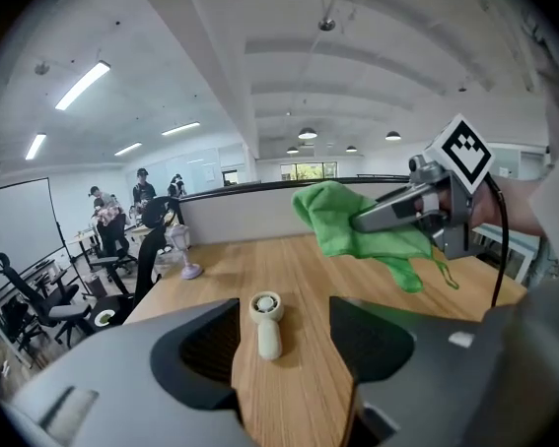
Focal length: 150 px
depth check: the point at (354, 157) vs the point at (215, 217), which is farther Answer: The point at (354, 157) is deeper.
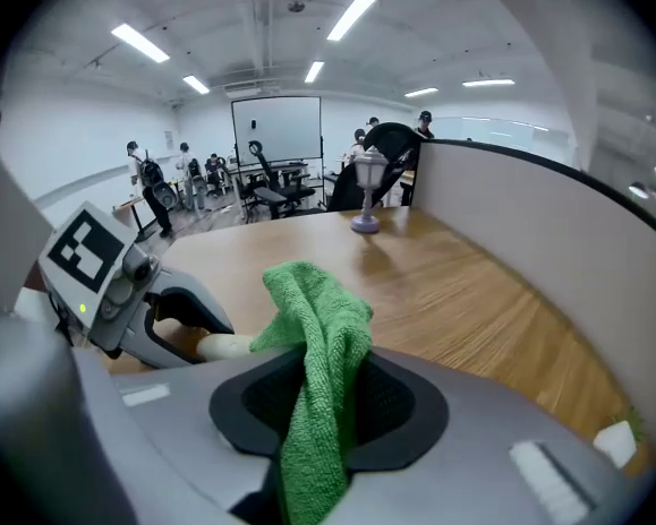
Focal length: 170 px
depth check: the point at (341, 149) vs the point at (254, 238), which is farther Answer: The point at (341, 149) is deeper.
